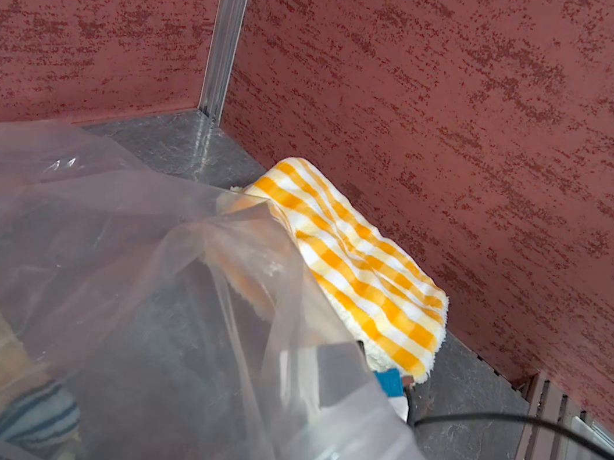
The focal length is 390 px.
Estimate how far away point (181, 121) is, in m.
0.684
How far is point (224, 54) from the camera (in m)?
0.714
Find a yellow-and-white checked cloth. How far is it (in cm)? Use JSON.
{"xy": [389, 302], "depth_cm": 38.2}
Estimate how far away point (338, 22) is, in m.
0.588
